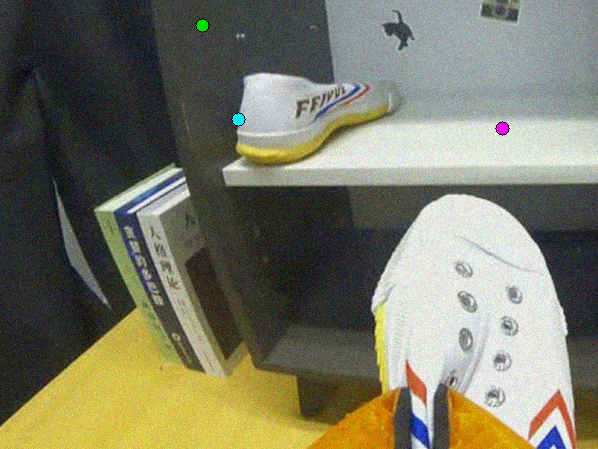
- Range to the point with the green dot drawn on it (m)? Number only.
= 0.328
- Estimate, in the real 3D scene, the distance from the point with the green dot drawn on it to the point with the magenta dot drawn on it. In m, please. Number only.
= 0.255
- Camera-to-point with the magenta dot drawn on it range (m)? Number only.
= 0.348
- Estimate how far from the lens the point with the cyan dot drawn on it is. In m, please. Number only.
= 0.347
